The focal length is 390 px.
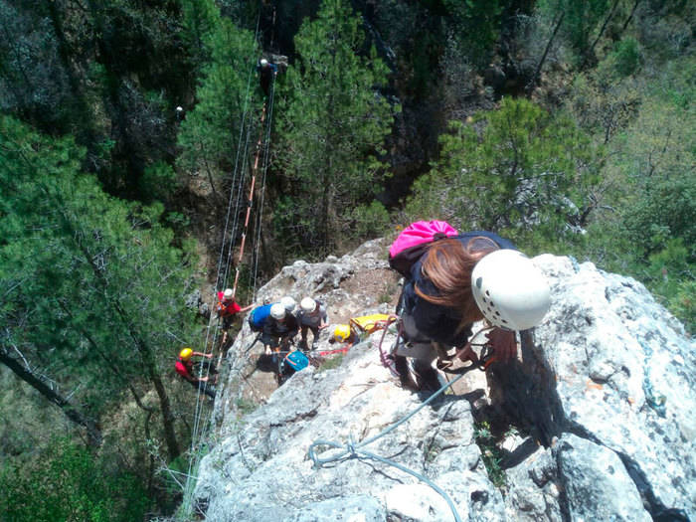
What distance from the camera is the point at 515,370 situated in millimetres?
3035

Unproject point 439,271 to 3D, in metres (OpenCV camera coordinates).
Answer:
(0.53, 0.06, 2.22)

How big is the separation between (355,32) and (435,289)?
8.70m

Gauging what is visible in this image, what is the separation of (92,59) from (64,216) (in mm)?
9745

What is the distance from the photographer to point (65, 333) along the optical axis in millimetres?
6637

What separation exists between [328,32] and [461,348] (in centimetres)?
872

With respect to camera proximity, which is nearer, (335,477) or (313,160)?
(335,477)

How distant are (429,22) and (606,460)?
1579cm

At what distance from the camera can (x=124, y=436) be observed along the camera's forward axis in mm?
9508

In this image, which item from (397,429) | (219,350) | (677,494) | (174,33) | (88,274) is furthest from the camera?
(174,33)

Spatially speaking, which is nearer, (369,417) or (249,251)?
(369,417)

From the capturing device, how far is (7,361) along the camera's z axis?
281 inches

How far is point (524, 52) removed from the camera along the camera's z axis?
1605 cm

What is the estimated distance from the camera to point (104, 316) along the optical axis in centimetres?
669

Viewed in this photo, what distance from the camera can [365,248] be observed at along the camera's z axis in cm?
898

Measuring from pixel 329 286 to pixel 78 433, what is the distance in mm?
7460

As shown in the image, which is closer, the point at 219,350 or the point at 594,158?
the point at 594,158

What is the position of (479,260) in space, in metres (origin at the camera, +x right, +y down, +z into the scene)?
(0.72, -0.01, 2.12)

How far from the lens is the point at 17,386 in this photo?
1019 centimetres

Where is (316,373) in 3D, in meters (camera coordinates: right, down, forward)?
(-0.39, 1.39, 4.82)

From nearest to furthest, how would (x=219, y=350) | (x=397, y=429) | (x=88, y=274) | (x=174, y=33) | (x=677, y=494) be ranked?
1. (x=677, y=494)
2. (x=397, y=429)
3. (x=88, y=274)
4. (x=219, y=350)
5. (x=174, y=33)

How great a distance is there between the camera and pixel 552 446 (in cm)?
234

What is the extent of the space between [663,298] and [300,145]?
8299 mm
